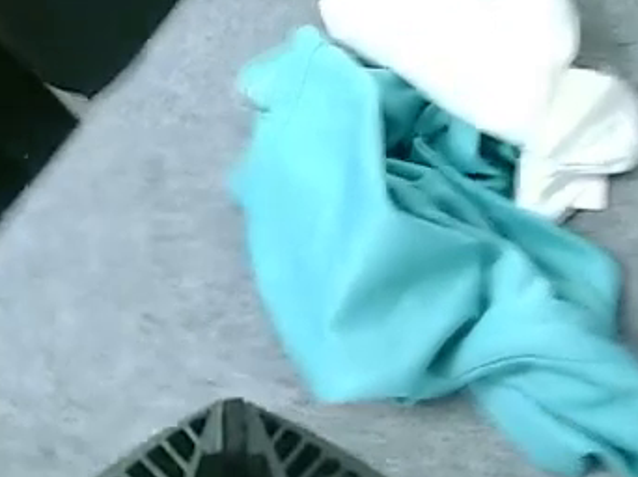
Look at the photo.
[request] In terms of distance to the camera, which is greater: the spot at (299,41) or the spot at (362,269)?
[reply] The spot at (299,41)
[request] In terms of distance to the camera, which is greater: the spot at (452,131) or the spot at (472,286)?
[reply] The spot at (452,131)
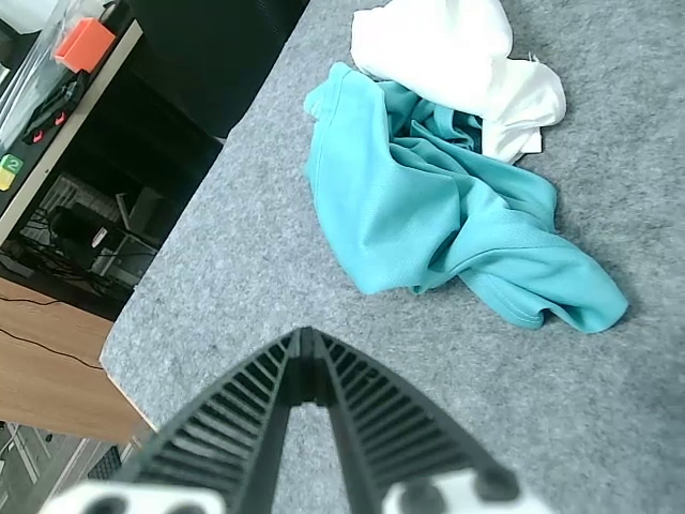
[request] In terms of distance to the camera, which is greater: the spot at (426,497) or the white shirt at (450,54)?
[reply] The white shirt at (450,54)
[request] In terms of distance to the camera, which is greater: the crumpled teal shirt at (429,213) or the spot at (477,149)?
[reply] The spot at (477,149)
